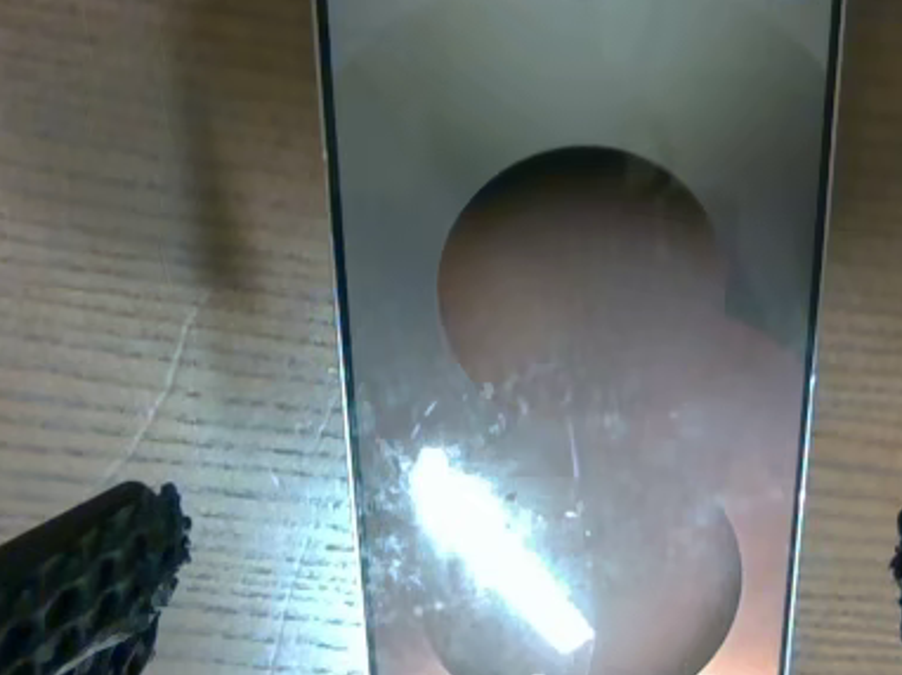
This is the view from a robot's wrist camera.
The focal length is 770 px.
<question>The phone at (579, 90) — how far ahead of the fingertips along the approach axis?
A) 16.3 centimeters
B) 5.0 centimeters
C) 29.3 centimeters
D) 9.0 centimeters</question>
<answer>B</answer>
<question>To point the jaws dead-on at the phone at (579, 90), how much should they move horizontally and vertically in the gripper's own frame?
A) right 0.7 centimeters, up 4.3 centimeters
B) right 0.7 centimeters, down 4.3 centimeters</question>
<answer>A</answer>
